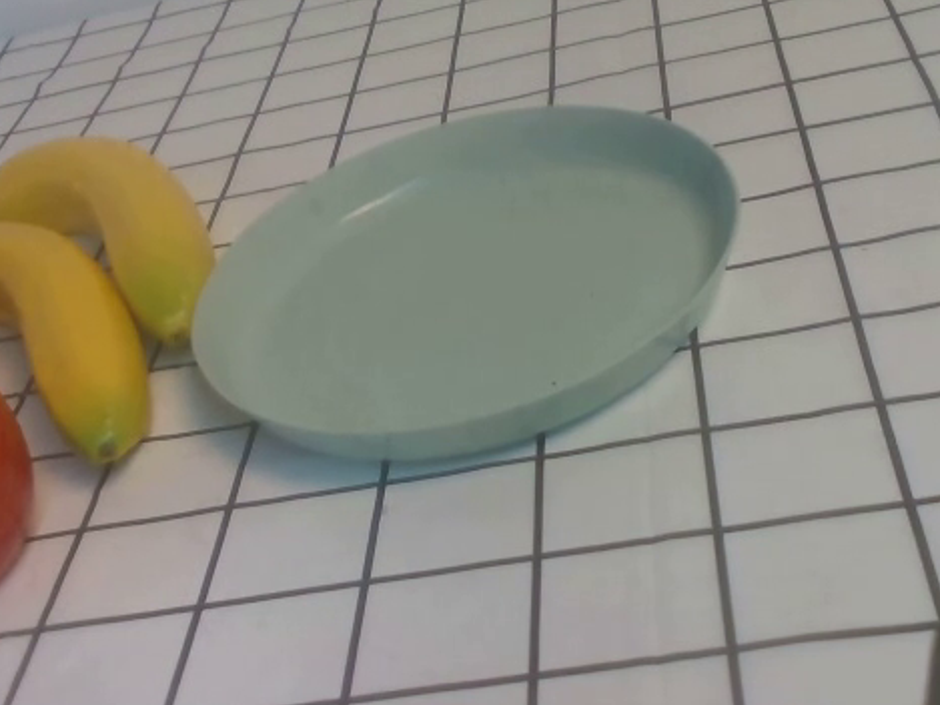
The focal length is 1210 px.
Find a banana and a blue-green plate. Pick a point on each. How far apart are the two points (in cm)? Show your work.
Banana: pixel (17, 273), depth ≈ 42.6 cm
Blue-green plate: pixel (490, 273), depth ≈ 44.0 cm
Offset across the image ≈ 16.3 cm
Depth offset = 44.0 − 42.6 = 1.4 cm
Distance = √(offset across the image² + depth offset²) = √(16.3² + 1.4²) = 16.4 cm
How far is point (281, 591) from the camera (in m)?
0.35
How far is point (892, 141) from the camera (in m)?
0.47
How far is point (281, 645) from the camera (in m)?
0.33
